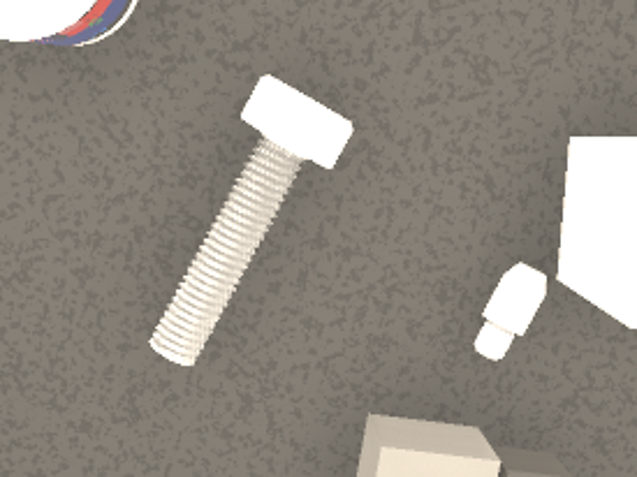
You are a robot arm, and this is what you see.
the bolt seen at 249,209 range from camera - 36.2cm
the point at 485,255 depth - 39.8cm
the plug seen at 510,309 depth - 38.5cm
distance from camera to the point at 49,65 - 37.1cm
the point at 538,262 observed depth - 40.1cm
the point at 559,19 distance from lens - 38.5cm
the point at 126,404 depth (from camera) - 39.5cm
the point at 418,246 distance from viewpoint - 39.5cm
